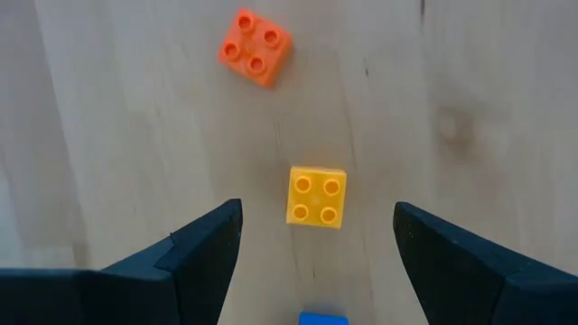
Prompt: Which of the orange block near [255, 45] or the yellow block near [315, 196] leaves more empty space between itself and the top of the image?
(1) the orange block
(2) the yellow block
Response: 2

Prompt: If you slide a card upward over the picture from the bottom, which of the yellow block near [315, 196] or the orange block near [255, 45] disappears later?
(1) the yellow block
(2) the orange block
Response: 2

